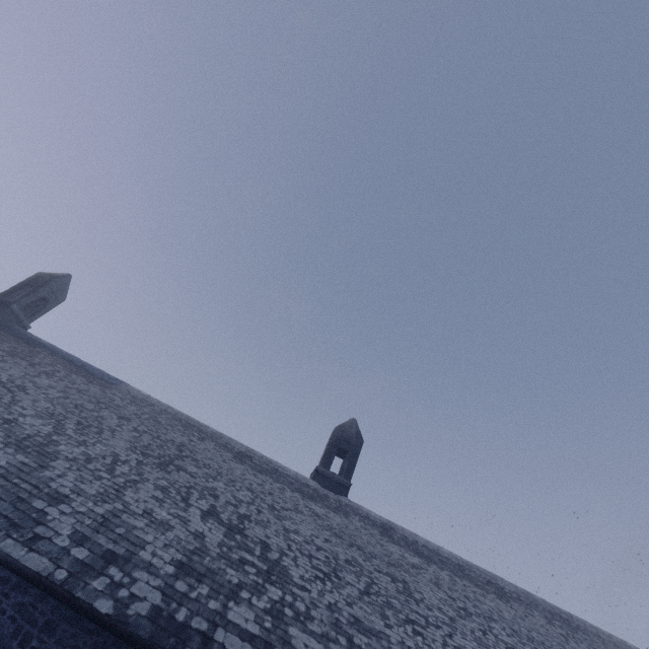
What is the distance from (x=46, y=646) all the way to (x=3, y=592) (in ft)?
4.56

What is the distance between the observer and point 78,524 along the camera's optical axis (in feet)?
26.2

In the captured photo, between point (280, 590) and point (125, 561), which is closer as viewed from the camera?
point (125, 561)

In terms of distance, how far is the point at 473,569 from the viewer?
46.0 ft

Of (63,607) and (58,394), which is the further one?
(58,394)

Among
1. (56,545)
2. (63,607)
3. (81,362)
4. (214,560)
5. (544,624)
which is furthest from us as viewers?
(81,362)

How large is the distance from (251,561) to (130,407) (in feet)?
29.3

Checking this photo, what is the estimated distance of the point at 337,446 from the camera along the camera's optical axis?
54.0ft

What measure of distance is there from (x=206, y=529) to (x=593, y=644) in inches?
620

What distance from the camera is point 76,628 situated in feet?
20.8

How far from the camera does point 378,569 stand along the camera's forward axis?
37.9 ft

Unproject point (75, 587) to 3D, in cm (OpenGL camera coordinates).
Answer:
(-510, -539, -665)

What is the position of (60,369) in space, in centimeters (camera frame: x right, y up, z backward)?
(-1203, -206, -1478)

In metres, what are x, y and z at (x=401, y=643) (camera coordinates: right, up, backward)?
(2.10, -8.73, -8.88)

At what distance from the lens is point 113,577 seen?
283 inches

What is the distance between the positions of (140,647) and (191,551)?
2420mm

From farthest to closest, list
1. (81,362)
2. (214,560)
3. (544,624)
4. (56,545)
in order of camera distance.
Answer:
(81,362) → (544,624) → (214,560) → (56,545)

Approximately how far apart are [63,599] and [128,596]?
116cm

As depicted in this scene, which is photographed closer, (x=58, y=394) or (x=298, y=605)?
(x=298, y=605)

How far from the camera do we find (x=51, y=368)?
1448 cm

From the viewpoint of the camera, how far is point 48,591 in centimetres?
646

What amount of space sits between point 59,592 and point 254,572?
14.5ft

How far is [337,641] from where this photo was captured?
318 inches
